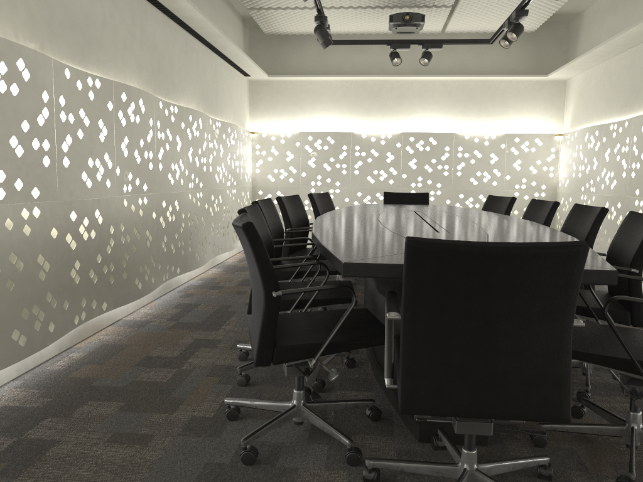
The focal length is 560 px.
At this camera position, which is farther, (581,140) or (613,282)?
(581,140)

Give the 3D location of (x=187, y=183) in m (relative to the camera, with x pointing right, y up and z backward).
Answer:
(-1.07, 0.46, -4.43)

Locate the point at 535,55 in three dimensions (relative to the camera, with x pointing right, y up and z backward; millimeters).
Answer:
(2462, 2131, -6395)

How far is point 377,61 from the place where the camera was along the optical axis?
6568mm

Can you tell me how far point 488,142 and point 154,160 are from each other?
4110 mm

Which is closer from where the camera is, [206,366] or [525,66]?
[206,366]

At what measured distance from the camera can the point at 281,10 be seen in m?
5.44

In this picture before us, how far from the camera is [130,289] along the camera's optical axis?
3399mm

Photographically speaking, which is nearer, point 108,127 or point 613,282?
point 613,282

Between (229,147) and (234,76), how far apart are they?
0.91 meters

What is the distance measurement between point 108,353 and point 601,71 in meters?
5.10

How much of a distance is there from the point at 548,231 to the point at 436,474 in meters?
1.38

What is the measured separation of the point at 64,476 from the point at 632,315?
2.12m

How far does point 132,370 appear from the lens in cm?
254

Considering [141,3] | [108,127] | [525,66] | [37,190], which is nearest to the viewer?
[37,190]

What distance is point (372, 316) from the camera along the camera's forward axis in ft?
6.64

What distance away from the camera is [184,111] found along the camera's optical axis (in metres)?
4.31

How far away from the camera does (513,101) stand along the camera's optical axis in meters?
6.48

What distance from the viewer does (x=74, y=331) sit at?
2.90 m

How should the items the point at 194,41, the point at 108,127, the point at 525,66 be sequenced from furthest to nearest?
1. the point at 525,66
2. the point at 194,41
3. the point at 108,127

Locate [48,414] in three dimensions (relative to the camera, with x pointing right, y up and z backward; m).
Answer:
(-1.01, -0.64, -2.06)

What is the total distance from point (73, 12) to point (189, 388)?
6.44 ft

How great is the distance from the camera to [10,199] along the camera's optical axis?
2301 mm
